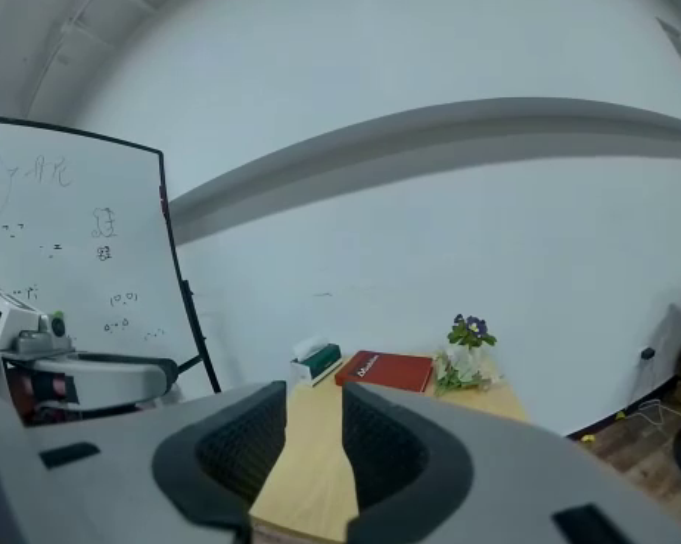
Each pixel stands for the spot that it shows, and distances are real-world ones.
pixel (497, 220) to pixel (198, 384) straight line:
1.581 m
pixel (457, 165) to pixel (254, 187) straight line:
0.735 m
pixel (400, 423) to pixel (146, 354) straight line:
0.822 m
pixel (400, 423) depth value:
0.068 m
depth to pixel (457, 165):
0.656 m
